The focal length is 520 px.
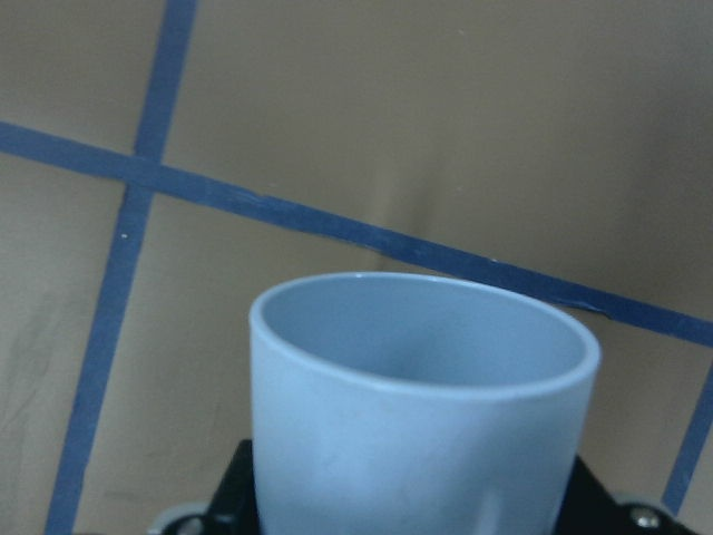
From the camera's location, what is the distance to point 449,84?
0.18 m

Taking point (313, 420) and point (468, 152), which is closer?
point (313, 420)

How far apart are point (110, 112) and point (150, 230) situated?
42mm

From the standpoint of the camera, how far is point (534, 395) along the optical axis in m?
0.14

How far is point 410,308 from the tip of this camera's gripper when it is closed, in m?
0.05

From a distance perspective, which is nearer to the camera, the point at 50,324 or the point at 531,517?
the point at 531,517

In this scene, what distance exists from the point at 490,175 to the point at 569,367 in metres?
0.07

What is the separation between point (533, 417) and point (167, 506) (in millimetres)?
144

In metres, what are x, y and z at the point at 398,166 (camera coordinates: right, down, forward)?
(0.015, -0.037, 0.187)

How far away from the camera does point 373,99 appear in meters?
0.18

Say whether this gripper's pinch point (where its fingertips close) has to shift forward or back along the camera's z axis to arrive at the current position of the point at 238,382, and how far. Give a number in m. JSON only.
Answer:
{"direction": "forward", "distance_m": 0.032}

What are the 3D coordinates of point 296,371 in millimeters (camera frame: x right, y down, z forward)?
(-13, 22, 112)

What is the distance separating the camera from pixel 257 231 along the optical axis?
0.608ft

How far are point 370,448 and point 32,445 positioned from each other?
14.3 centimetres

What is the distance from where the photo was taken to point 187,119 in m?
0.18

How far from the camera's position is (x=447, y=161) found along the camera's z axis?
0.19 m

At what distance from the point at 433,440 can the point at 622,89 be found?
0.15 m

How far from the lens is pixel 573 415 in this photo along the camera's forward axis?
16.9 centimetres

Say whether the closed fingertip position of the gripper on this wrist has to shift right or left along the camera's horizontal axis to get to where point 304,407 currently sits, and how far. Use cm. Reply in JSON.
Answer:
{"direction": "left", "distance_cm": 2.4}

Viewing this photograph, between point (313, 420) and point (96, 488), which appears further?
point (96, 488)

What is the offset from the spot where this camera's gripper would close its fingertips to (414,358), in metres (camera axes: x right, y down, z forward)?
(0.007, -0.027, 0.018)

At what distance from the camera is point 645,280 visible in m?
0.20

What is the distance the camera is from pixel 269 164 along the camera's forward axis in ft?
0.60

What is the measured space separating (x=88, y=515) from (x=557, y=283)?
0.20 m

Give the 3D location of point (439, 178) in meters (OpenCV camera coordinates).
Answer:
(0.030, -0.033, 0.189)
